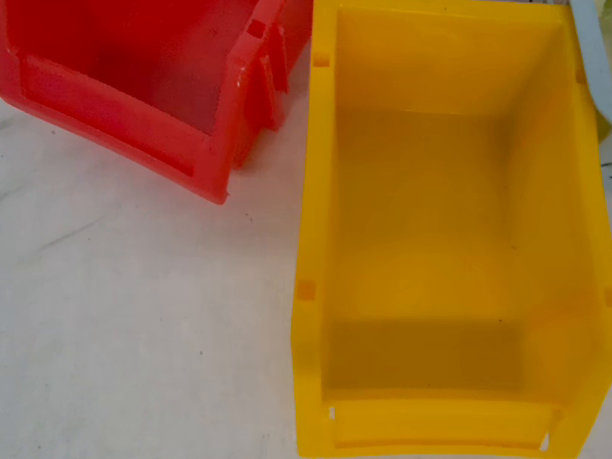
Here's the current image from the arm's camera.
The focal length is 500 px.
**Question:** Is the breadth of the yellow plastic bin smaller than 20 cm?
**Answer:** yes

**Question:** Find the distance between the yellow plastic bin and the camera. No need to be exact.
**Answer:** I'd say 26 cm.

